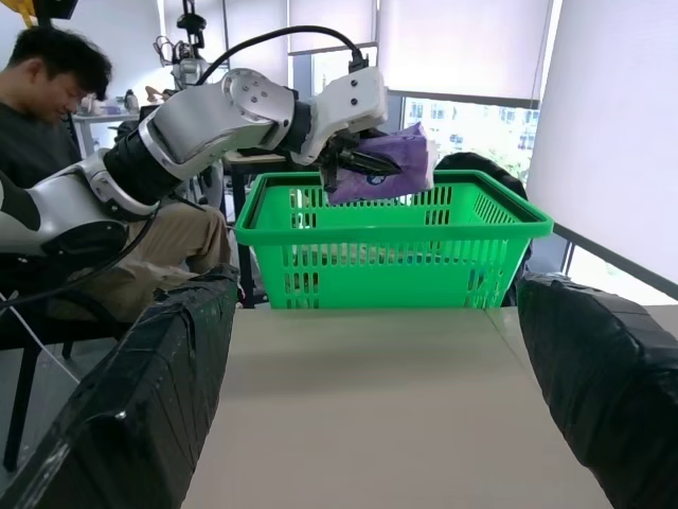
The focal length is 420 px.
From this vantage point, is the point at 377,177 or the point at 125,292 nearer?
the point at 377,177

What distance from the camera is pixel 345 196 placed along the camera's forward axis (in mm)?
463

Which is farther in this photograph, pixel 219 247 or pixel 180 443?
pixel 219 247

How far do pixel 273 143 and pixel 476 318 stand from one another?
0.334 meters

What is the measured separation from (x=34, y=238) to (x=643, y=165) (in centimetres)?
105.1

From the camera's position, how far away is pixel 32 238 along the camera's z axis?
32.5cm

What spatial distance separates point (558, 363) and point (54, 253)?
37.7 centimetres

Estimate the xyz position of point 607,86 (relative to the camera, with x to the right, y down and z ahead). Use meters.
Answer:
(0.615, -0.377, 0.924)

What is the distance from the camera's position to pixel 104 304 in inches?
39.22

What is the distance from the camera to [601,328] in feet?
0.230

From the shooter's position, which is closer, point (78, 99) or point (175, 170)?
point (175, 170)

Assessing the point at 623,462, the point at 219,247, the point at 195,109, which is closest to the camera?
the point at 623,462

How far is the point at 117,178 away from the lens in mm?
350

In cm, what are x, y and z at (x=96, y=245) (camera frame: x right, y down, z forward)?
(-20.2, -0.8, 35.4)

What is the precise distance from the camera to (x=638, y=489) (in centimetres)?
6.3

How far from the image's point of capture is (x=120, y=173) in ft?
1.144

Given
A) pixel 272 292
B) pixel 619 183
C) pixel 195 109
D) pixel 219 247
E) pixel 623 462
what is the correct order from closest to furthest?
pixel 623 462, pixel 195 109, pixel 272 292, pixel 619 183, pixel 219 247

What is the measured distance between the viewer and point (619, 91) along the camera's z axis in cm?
90.0

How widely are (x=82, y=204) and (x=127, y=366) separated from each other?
340 millimetres

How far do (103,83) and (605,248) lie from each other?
4.038 ft

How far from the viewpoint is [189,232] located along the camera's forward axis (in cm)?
118.2

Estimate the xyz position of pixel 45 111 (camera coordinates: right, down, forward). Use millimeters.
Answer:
(-665, -330, 954)

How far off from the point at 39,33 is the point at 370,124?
37.83 inches
